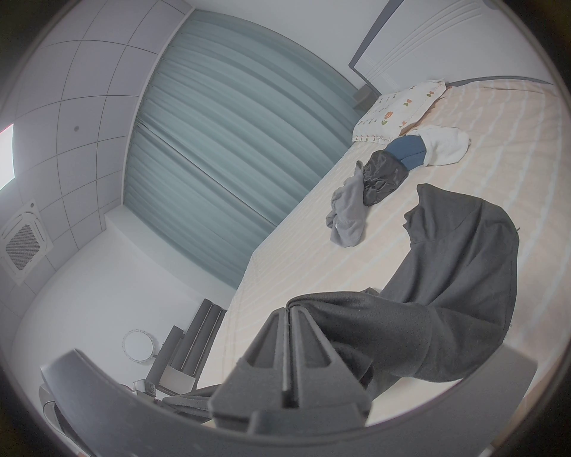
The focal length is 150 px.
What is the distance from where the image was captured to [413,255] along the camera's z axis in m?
0.227

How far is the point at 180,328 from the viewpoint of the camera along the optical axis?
5.588 feet

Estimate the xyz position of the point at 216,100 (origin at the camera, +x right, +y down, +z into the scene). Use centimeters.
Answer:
(-72.1, -134.3, 123.5)

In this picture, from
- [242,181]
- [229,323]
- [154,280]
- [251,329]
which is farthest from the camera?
[154,280]

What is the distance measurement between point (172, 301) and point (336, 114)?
3.455 meters

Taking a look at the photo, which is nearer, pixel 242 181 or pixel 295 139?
pixel 295 139

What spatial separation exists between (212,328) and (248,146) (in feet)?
8.571

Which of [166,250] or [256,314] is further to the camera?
[166,250]

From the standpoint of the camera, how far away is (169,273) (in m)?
2.109

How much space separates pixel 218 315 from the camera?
2.230m

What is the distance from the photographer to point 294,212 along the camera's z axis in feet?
4.256

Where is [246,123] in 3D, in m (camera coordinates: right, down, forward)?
(-0.388, -1.061, 1.357)

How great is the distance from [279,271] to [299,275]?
0.677 feet

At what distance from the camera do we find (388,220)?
0.374 metres

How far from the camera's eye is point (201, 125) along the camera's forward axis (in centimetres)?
138.4

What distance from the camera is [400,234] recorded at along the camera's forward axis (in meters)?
0.315

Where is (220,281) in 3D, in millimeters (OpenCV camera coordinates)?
(-1194, 971, 2650)

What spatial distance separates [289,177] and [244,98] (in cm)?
95.5

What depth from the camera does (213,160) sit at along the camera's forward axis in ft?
5.191

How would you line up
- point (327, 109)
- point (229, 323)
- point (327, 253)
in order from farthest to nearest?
1. point (327, 109)
2. point (229, 323)
3. point (327, 253)

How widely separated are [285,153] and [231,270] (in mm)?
2013

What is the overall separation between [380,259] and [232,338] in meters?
0.828
